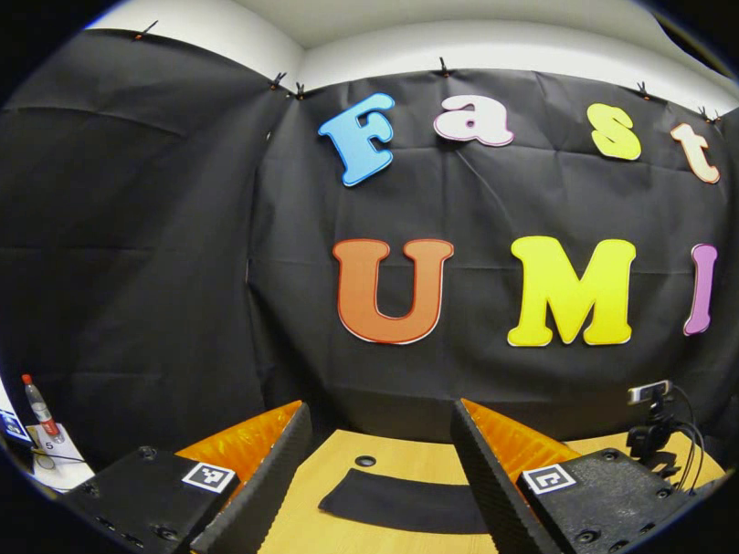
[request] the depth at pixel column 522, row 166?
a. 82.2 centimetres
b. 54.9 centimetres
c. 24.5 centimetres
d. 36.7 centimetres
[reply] b. 54.9 centimetres
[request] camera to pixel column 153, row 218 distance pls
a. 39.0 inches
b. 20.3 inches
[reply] b. 20.3 inches
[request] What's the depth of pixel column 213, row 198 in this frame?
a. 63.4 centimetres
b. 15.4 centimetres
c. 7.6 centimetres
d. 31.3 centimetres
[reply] a. 63.4 centimetres
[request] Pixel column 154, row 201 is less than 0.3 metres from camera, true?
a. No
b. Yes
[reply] a. No
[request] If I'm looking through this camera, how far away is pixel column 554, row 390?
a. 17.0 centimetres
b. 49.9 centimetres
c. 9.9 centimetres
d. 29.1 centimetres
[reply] b. 49.9 centimetres
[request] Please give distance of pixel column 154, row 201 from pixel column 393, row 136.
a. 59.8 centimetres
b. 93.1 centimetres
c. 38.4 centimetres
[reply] a. 59.8 centimetres
